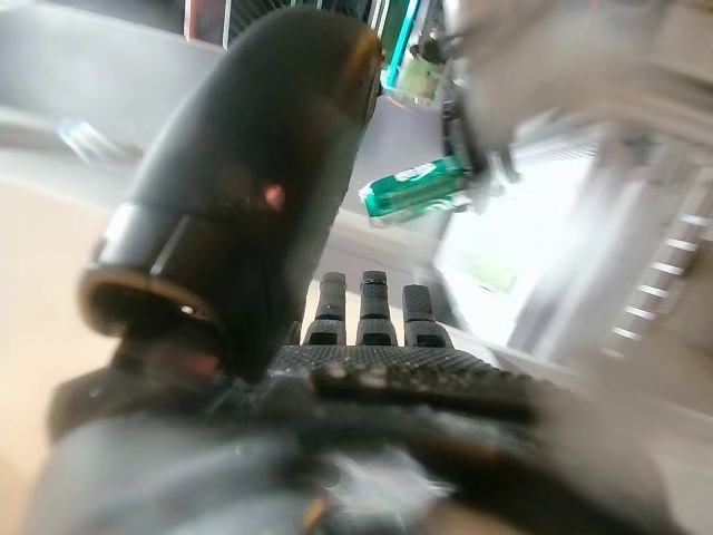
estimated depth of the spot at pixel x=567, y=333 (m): 0.425
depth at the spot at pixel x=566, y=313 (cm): 42.3
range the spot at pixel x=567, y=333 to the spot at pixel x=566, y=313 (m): 0.026
